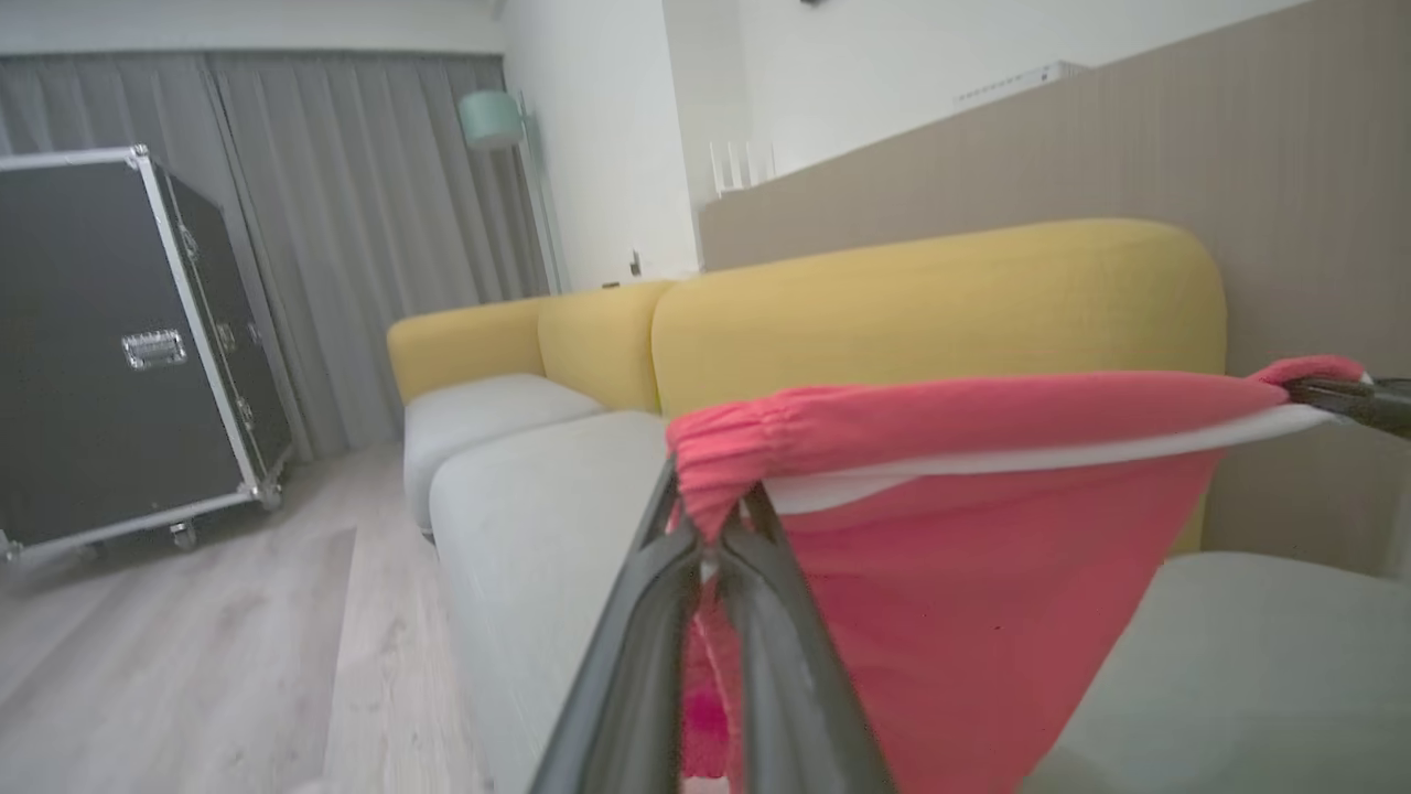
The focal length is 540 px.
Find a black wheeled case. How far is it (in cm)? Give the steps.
Location: (144, 428)
Opposite edges: (123, 148), (147, 527)
Apparent size = √((147 - 123)² + (527 - 148)²) = 380 px
Physical size ≈ 118.8 cm
Distance = focal length × physical size / apparent size = 540 × 118.8 / 380 = 168.8 cm
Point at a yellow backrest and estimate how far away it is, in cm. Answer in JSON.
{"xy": [595, 323], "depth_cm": 175.8}
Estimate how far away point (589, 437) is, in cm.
117.8
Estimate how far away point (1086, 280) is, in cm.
56.2
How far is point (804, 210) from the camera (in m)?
1.306
